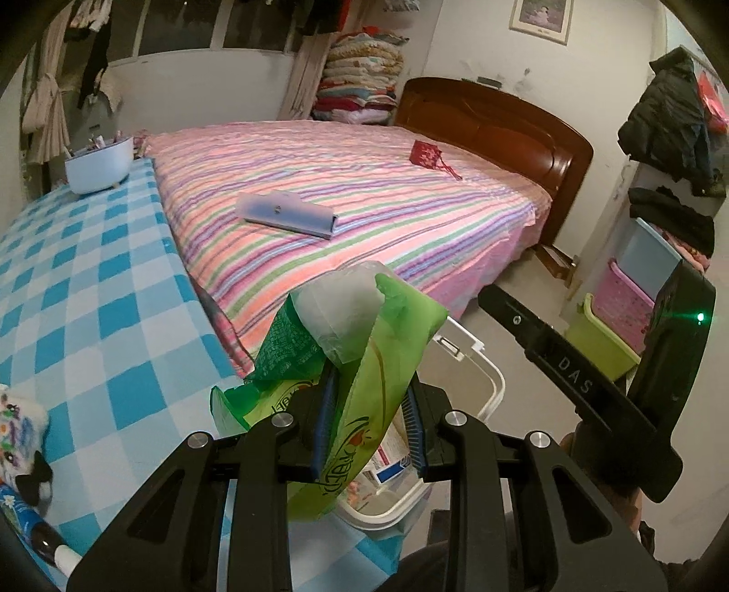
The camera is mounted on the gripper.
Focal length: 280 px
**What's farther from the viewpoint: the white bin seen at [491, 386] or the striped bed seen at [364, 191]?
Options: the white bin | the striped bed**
the striped bed

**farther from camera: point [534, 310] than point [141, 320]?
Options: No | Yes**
Yes

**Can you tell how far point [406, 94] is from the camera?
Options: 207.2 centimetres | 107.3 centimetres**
207.2 centimetres

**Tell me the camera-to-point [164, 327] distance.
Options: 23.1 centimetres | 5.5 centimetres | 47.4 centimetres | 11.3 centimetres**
23.1 centimetres

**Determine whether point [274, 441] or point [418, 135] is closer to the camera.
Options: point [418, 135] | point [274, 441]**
point [274, 441]

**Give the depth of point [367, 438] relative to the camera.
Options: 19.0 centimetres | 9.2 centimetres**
9.2 centimetres

